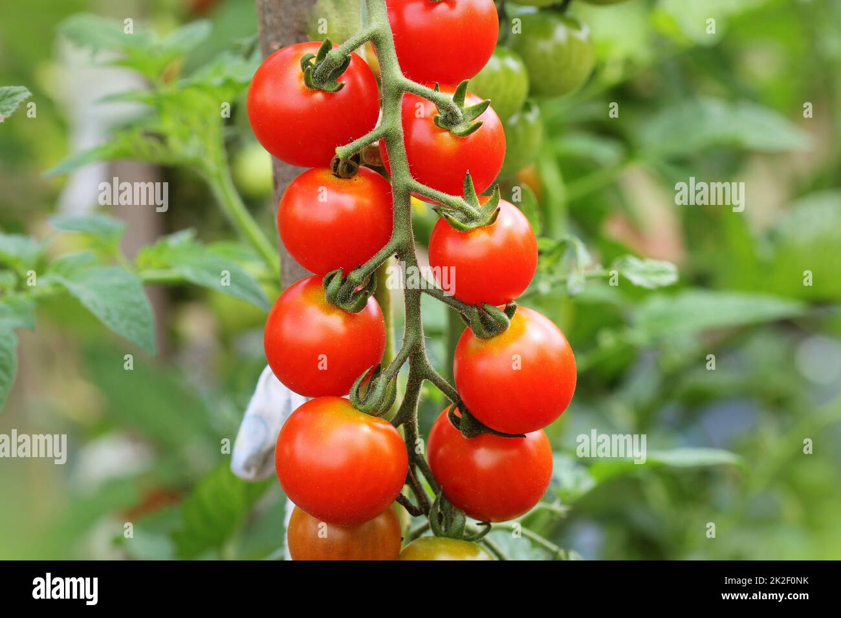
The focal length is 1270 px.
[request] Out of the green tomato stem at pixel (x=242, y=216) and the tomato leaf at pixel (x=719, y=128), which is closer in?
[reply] The green tomato stem is nearer the lens.
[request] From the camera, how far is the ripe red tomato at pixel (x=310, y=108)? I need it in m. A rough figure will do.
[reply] Depth: 0.28m.
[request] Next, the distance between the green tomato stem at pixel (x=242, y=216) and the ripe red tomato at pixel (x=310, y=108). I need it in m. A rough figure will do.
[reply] The distance is about 0.15m.
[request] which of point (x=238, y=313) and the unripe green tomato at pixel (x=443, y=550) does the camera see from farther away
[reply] I think point (x=238, y=313).
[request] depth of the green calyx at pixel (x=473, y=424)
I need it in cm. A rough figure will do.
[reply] Looks like 30cm.
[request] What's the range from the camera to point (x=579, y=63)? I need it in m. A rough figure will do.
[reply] Roughly 0.36m.
